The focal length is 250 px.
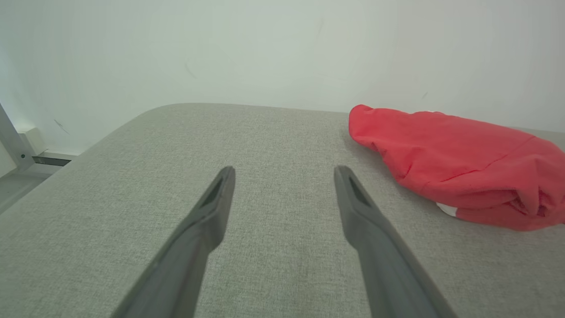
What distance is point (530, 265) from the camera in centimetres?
18.9

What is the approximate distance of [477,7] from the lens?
0.495 m

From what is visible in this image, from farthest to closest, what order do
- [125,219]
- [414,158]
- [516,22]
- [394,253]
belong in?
[516,22]
[414,158]
[125,219]
[394,253]

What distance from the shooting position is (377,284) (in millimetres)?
66

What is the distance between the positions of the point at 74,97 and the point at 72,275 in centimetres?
71.8

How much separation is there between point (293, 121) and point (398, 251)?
347 mm

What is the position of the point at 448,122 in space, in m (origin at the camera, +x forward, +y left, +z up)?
(0.289, -0.195, 0.043)

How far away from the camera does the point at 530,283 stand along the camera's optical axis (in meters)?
0.177

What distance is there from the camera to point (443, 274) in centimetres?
18.3

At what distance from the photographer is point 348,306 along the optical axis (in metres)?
0.167

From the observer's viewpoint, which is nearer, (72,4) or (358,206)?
(358,206)

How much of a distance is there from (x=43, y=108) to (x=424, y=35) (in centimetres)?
105.2

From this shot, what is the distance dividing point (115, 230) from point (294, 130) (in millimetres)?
251

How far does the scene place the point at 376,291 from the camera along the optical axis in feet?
0.216

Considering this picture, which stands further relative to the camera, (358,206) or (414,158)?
(414,158)

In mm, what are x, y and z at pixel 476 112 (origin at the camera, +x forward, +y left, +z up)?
(596, -476, 116)

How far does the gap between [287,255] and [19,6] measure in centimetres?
89.5

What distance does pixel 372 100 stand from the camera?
0.608 metres

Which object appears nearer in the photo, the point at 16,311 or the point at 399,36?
the point at 16,311

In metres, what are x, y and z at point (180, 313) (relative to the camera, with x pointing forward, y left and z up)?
(0.061, 0.027, -0.040)

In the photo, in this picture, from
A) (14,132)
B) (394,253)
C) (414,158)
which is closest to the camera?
(394,253)

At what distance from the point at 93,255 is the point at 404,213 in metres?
0.275

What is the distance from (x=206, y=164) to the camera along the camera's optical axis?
290 millimetres
